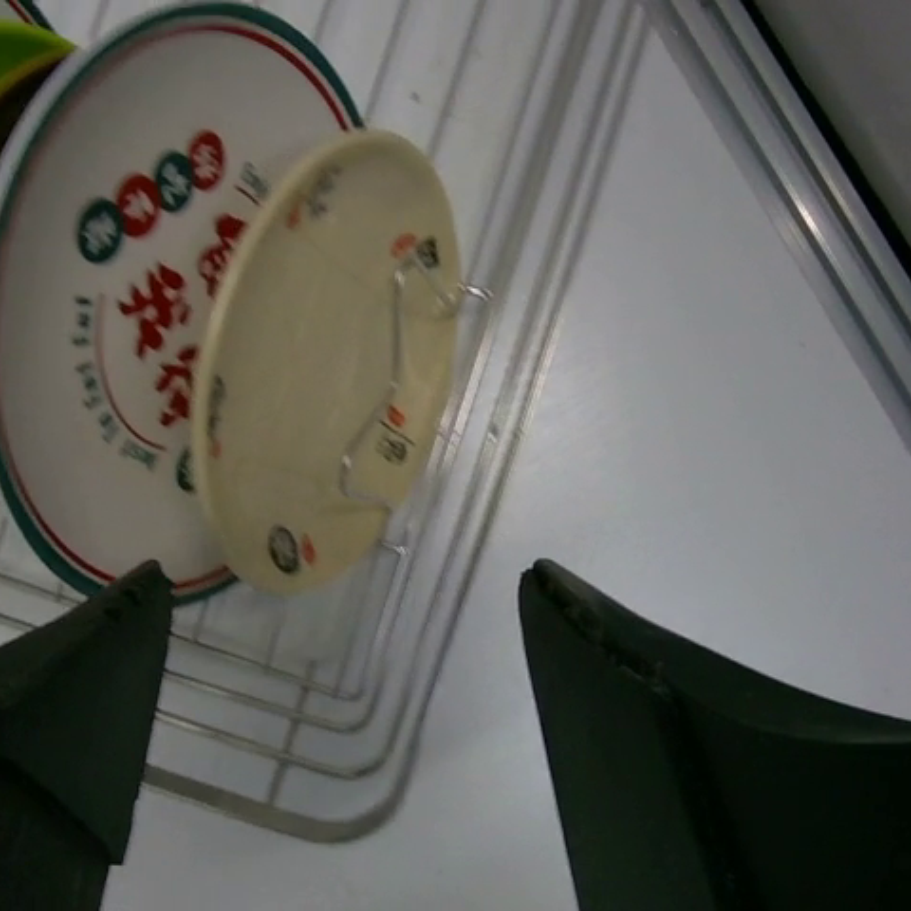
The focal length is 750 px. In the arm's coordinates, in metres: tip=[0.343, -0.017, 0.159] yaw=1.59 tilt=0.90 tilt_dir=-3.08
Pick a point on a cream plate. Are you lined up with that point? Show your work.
Cream plate: at (298, 352)
Spot straight below the gripper: (367, 544)
Gap right in the image: about -0.019 m
Gap up in the image: about 0.062 m
Image right, in the arm's axes = (cos(yaw), sin(yaw)) = (cos(1.59), sin(1.59)) = (-0.019, 1.000)
Image up, in the arm's axes = (-sin(yaw), cos(yaw)) = (-1.000, -0.019)
Move = gap right * image right + gap up * image up = -0.019 * (-0.019, 1.000) + 0.062 * (-1.000, -0.019) = (-0.062, -0.020) m
Target = tip + move = (0.343, -0.017) + (-0.062, -0.020) = (0.281, -0.037) m
Length of the move = sqrt((-0.062)^2 + (-0.020)^2) = 0.065 m
Lined up (within 0.02 m)? 0.065 >= 0.02, so no
